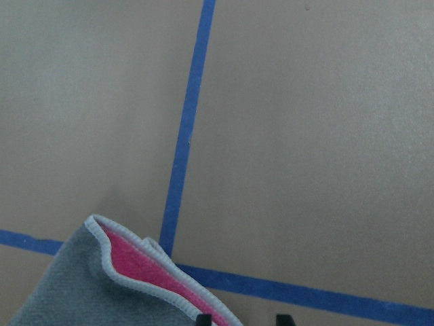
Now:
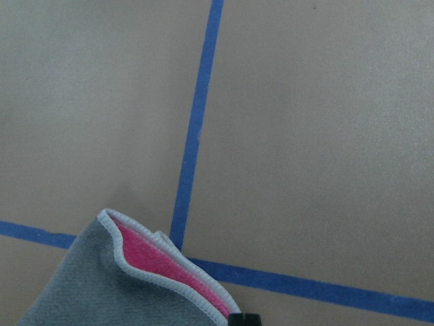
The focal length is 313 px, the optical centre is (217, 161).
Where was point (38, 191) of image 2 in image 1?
[25, 196]
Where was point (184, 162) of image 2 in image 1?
[175, 166]
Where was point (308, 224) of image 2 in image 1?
[300, 229]
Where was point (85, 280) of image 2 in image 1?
[72, 288]
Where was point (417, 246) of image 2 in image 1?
[411, 252]
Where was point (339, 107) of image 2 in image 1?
[332, 110]
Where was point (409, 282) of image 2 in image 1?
[403, 288]
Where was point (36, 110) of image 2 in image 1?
[24, 112]
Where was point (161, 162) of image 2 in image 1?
[151, 166]
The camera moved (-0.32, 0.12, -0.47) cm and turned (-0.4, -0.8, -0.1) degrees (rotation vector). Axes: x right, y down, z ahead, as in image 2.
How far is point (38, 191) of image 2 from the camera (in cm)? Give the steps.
Match in image 1: (25, 196)
Lens distortion: small
With the camera's turn undone = (25, 196) rotated by (0.4, 0.8, 0.1) degrees = (31, 193)
Disparity in x = 31 − 38 = -7 px, too small to triangulate
Depth by eye ≈ 25.3 cm
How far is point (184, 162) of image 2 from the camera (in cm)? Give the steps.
Match in image 1: (175, 166)
Lens distortion: small
With the camera's turn undone = (175, 166) rotated by (0.4, 0.8, 0.1) degrees = (179, 164)
Disparity in x = 179 − 184 = -5 px, too small to triangulate
Depth by eye ≈ 22.6 cm
